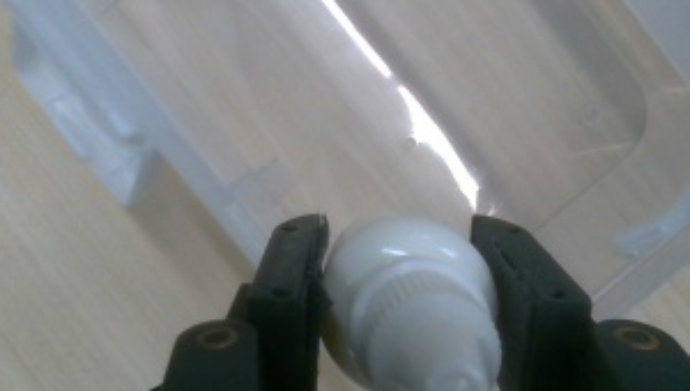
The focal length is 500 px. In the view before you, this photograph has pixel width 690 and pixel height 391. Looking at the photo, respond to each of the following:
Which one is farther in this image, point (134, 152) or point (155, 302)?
point (155, 302)

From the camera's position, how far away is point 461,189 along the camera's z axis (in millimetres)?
247

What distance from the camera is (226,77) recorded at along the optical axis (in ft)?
0.80

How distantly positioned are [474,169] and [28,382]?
24.2 centimetres

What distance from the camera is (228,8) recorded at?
0.25 metres

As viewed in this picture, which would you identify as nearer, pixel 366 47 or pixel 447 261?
pixel 447 261

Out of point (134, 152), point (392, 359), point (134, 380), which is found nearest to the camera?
point (392, 359)

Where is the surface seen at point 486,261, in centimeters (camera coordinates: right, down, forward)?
(2.7, 1.2, 9.4)

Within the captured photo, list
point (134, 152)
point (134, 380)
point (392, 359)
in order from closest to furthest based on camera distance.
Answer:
point (392, 359) → point (134, 152) → point (134, 380)

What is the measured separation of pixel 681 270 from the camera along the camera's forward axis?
24.9 cm

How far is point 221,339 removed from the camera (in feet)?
0.23

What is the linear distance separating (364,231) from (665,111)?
0.23m

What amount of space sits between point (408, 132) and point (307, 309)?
0.18m

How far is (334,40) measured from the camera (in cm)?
24.7

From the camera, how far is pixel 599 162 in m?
0.25

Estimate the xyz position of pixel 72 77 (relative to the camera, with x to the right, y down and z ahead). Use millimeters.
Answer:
(-79, -34, 146)

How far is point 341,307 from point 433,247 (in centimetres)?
1.9

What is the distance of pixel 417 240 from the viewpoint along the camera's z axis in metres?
0.09

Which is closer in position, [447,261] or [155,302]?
[447,261]

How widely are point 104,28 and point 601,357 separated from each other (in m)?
0.26

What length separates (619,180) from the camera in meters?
0.25

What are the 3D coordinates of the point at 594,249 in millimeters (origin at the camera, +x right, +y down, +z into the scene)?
(125, 27, 248)

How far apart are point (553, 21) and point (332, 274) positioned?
217 millimetres
